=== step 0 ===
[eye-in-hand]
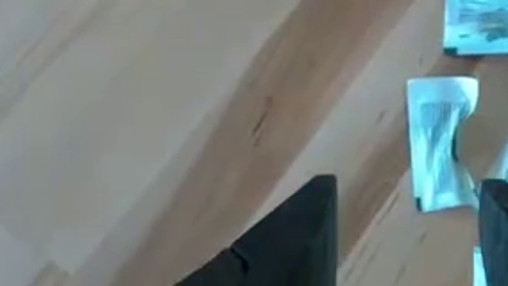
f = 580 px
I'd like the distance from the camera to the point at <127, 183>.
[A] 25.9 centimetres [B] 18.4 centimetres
[A] 25.9 centimetres

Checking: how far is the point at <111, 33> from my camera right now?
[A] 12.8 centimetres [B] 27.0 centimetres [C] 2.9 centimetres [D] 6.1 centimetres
[B] 27.0 centimetres

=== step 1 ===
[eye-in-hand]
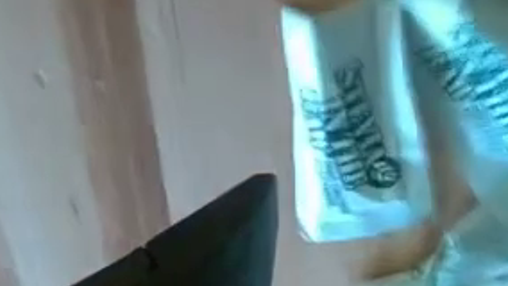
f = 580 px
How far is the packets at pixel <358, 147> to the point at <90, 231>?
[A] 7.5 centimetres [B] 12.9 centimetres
[A] 7.5 centimetres

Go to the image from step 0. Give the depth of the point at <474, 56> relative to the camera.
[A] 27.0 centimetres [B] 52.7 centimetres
[A] 27.0 centimetres

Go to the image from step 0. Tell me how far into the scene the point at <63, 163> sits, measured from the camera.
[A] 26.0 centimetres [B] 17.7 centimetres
[A] 26.0 centimetres

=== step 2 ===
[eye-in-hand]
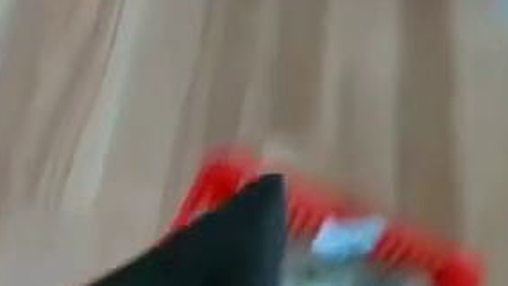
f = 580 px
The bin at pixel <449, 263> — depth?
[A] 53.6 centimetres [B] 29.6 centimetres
[B] 29.6 centimetres

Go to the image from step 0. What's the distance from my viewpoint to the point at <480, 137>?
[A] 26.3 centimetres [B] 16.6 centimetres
[A] 26.3 centimetres

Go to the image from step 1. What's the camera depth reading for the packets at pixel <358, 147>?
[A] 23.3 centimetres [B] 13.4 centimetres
[B] 13.4 centimetres

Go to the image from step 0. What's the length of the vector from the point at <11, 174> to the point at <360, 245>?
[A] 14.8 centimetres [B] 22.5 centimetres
[A] 14.8 centimetres

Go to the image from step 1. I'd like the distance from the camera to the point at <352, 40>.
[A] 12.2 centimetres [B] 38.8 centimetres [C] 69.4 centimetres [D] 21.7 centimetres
[A] 12.2 centimetres

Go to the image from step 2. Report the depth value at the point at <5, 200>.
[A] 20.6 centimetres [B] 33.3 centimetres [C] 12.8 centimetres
[B] 33.3 centimetres

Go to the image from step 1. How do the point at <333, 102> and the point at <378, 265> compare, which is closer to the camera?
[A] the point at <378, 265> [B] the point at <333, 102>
[B] the point at <333, 102>

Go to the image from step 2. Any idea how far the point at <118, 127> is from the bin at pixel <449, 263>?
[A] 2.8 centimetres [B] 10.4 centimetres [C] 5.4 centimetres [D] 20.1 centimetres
[D] 20.1 centimetres

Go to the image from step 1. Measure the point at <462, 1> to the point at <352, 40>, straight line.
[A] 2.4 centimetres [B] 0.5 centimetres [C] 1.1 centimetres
[A] 2.4 centimetres

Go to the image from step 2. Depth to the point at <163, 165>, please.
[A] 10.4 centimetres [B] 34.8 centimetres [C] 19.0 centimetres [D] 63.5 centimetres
[B] 34.8 centimetres

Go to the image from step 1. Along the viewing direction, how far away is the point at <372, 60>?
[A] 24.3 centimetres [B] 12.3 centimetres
[B] 12.3 centimetres

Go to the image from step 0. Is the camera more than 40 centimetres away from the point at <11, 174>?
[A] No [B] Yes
[A] No

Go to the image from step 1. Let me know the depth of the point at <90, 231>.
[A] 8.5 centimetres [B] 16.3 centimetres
[B] 16.3 centimetres

